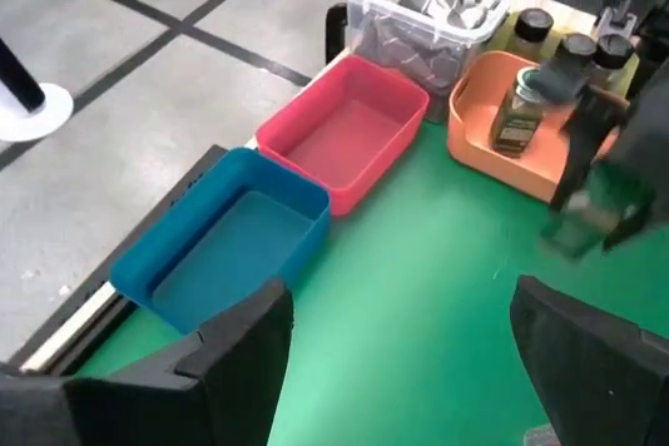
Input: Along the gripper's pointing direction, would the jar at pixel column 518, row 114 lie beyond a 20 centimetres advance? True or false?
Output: True.
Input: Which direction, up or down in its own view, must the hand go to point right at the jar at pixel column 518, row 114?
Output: up
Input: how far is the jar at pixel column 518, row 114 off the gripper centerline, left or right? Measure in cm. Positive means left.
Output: -17
